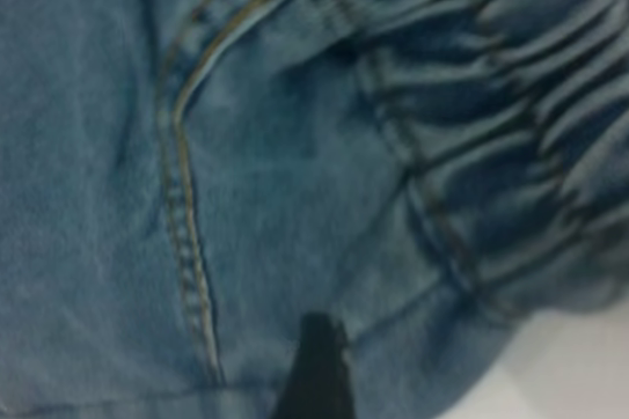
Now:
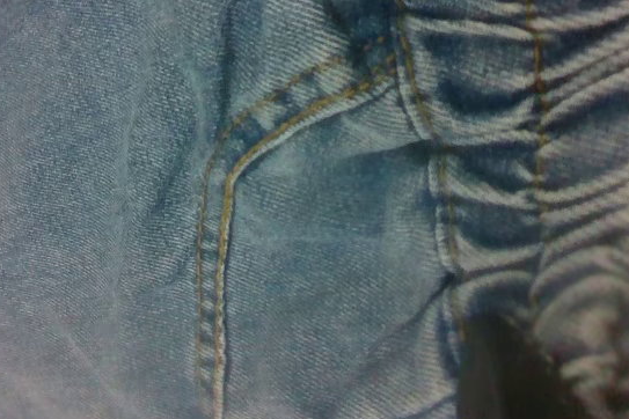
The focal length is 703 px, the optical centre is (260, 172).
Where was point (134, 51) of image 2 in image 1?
[65, 7]
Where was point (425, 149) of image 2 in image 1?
[350, 48]
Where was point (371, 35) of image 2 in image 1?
out of view
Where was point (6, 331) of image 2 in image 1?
[8, 318]
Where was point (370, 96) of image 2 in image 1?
out of view
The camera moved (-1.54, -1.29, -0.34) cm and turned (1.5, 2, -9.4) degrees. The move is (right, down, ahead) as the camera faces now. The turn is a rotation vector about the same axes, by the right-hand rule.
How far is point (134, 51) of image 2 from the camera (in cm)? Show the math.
Same point in image 1: (65, 7)
Lens distortion: small
With the camera's turn undone = (65, 7) rotated by (-1.5, -2, 9.4) degrees = (68, -7)
Shift in x = 68 - 134 = -66 px
Pixels from centre = 68 - 260 = -192 px
Depth = (focal length * move right - pixels from centre * move ahead) / shift = (703 * (-1.54) - (-192) * (-0.34)) / (-66) = (-1082.62 - 65.28) / (-66) = -1147.9 / (-66) = 17.4 cm
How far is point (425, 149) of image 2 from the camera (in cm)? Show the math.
Same point in image 1: (350, 48)
Lens distortion: small
With the camera's turn undone = (350, 48) rotated by (-1.5, -2, 9.4) degrees = (342, 82)
Shift in x = 342 - 425 = -83 px
Pixels from centre = 342 - 260 = 82 px
Depth = (focal length * move right - pixels from centre * move ahead) / shift = (703 * (-1.54) - 82 * (-0.34)) / (-83) = (-1082.62 - (-27.88)) / (-83) = -1054.74 / (-83) = 12.7 cm
